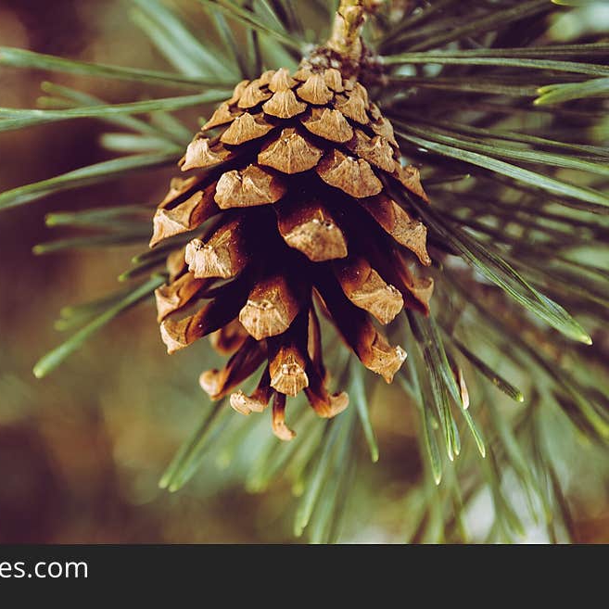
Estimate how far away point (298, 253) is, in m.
0.23
